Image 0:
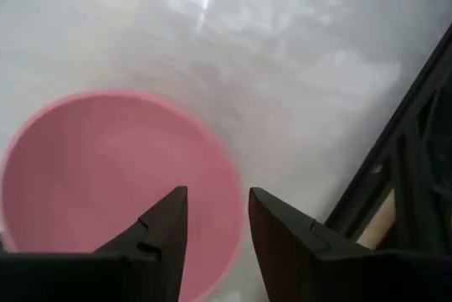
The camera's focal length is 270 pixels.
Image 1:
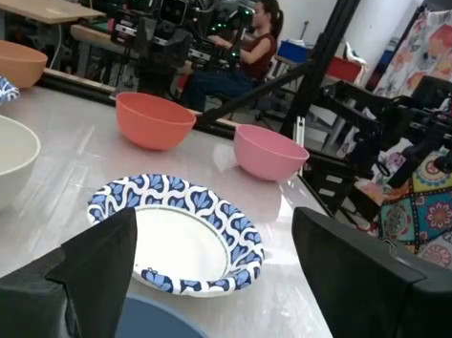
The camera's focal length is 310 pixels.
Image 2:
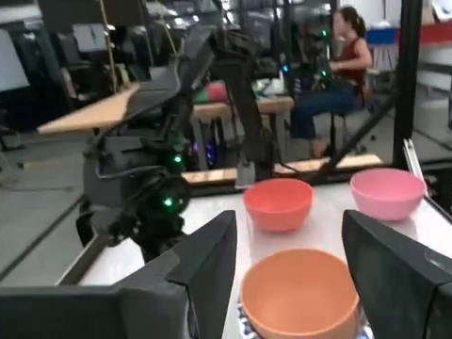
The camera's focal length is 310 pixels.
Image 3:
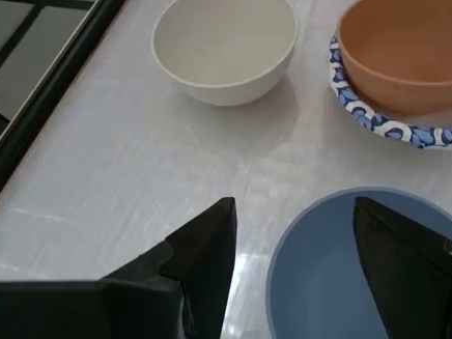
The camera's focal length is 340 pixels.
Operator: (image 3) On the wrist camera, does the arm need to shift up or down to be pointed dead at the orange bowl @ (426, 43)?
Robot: up
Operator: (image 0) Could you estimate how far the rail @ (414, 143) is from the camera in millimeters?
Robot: 206
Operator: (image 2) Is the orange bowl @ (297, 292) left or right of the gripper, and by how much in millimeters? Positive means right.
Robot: 42
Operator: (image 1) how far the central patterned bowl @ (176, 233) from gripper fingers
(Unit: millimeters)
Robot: 243
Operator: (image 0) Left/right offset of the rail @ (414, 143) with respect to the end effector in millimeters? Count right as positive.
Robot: 163
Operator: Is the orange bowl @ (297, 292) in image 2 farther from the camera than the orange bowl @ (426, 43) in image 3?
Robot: Yep.
